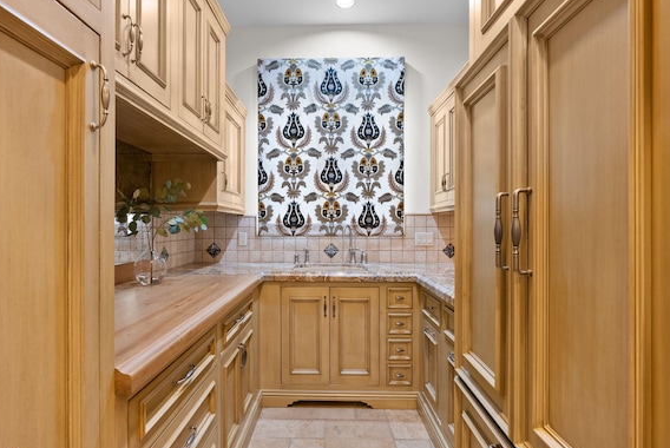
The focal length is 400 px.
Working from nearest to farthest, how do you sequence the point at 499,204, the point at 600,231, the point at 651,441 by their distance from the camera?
the point at 651,441, the point at 600,231, the point at 499,204

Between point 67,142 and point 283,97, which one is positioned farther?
point 283,97

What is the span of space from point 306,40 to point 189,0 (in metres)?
1.83

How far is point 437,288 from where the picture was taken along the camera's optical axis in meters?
2.18

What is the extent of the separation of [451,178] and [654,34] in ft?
7.52

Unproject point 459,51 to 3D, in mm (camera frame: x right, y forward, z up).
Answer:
(1057, 3468, 1471)

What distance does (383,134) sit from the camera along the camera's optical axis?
3370 mm

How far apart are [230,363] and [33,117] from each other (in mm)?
1532

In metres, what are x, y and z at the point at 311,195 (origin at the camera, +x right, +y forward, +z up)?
(-0.19, 3.35, 0.24)

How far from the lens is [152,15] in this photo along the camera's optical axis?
1381mm

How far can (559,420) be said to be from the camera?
79 cm

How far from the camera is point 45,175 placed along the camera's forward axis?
582 millimetres

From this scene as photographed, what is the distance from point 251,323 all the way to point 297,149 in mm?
1558

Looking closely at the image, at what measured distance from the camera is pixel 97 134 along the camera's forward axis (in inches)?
26.9

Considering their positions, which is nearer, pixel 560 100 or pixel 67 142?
pixel 67 142

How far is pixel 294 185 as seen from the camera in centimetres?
335

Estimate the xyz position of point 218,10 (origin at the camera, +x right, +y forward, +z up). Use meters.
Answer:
(-0.62, 2.12, 1.14)

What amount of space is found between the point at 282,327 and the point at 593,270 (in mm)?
2271

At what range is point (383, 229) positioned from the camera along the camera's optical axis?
3363 millimetres

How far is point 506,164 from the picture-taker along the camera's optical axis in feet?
3.20

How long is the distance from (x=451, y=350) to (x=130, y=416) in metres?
1.56

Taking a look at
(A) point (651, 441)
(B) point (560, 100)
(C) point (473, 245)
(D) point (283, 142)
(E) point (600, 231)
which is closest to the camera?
(A) point (651, 441)

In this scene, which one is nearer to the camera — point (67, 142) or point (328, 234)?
point (67, 142)
